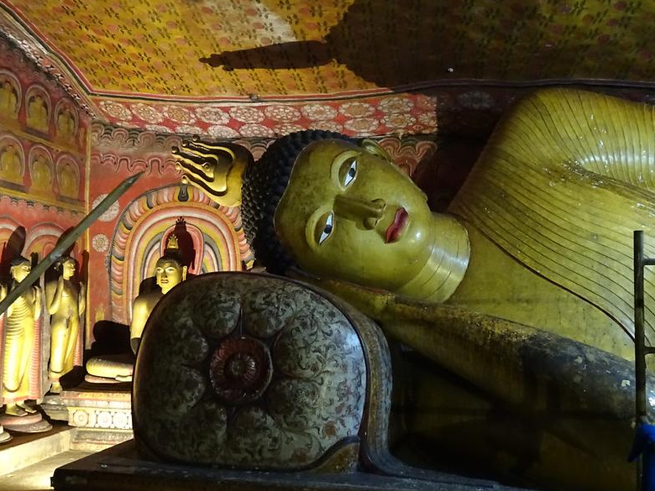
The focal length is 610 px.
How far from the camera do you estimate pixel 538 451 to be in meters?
1.99

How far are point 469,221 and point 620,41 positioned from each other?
144 cm

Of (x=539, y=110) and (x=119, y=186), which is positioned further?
(x=539, y=110)

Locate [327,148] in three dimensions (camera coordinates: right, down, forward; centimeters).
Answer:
(0, -42, 265)

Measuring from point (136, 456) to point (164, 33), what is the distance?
104 inches

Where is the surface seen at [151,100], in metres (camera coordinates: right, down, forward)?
(-1.30, -1.07, 4.53)

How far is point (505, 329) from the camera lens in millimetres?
2041

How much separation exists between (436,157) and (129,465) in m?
2.96

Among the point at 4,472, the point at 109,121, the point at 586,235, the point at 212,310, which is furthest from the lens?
the point at 109,121

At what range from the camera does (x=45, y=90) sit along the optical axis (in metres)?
4.61

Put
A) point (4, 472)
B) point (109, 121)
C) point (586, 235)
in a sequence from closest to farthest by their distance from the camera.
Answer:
point (586, 235) → point (4, 472) → point (109, 121)

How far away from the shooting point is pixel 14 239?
4447 millimetres

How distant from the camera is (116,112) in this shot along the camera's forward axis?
191 inches

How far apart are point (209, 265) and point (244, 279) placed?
2.83m

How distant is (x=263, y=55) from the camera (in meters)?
3.88

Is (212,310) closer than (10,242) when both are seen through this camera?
Yes

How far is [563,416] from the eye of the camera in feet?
6.12

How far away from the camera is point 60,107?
4761 mm

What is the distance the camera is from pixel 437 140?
427 cm

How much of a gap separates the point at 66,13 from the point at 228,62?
1.01 meters

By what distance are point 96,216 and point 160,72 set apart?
2.28 m

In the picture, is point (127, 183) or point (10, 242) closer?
point (127, 183)

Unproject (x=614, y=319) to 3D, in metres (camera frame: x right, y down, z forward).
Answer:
(1.14, 0.29, 2.41)
